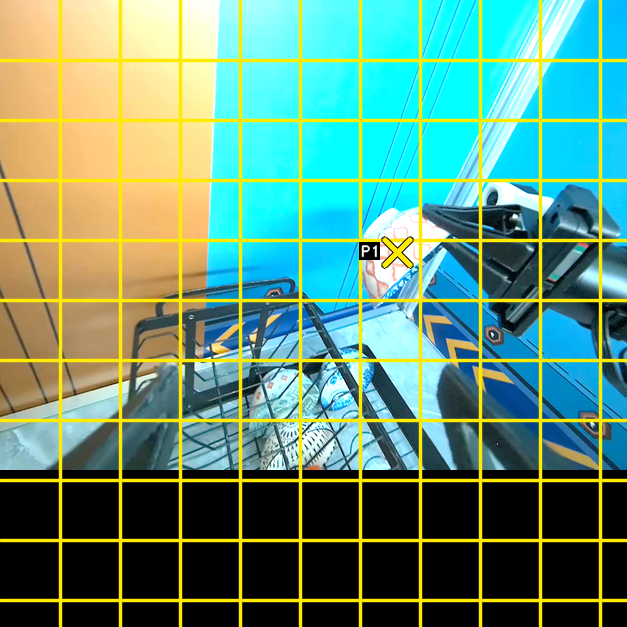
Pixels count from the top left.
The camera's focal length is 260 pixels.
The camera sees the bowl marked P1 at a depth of 22 centimetres.
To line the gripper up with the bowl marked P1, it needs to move 7 centimetres right.
